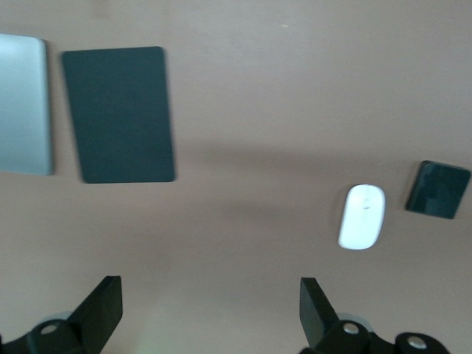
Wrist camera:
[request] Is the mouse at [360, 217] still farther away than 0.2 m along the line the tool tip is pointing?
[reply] yes
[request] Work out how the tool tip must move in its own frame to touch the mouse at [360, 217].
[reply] 0.218 m right, 0.042 m down, 0.316 m forward
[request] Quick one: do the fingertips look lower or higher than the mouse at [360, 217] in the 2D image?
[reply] lower
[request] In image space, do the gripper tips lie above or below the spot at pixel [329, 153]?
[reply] below
